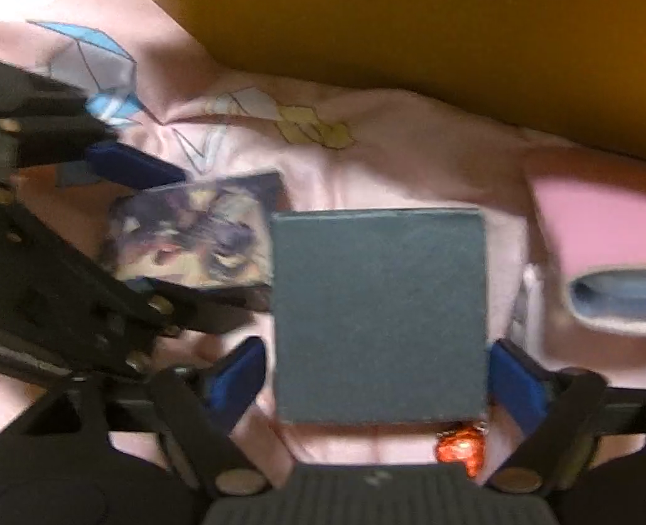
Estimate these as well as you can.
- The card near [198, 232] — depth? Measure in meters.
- Approximately 0.18 meters.
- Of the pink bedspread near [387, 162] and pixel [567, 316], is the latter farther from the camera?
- No
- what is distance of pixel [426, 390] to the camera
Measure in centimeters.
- Roughly 13 centimeters from the viewpoint.
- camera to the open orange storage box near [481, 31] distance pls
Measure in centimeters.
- Maybe 13 centimeters.
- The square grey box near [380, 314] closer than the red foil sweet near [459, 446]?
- Yes
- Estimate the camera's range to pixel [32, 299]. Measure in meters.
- Roughly 0.11 meters from the viewpoint.
